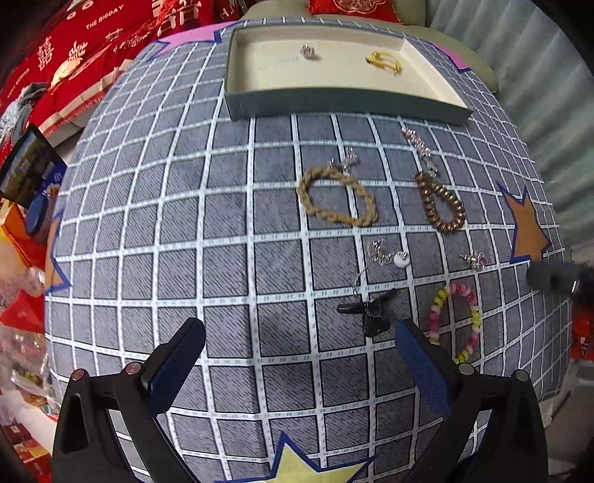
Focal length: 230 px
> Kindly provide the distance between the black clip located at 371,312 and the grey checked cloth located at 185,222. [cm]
Close to 15.3 centimeters.
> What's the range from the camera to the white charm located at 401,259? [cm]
Close to 15.8 centimeters.
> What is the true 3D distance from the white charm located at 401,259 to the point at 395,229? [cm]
Estimated: 2.6 centimeters.
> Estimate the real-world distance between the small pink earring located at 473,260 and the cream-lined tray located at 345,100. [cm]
Around 19.2 centimeters.
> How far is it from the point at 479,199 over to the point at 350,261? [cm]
It's about 17.1 centimeters.
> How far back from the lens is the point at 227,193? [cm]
About 16.9 centimeters.
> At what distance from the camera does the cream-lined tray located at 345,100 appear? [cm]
It's roughly 18.1 centimeters from the lens.
